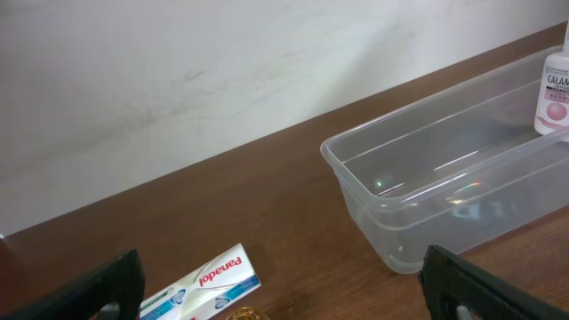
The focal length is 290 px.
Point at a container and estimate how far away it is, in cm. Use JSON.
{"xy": [451, 196], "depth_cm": 21.4}
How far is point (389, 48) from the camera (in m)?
0.60
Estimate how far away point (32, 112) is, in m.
0.52
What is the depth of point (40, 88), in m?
0.51
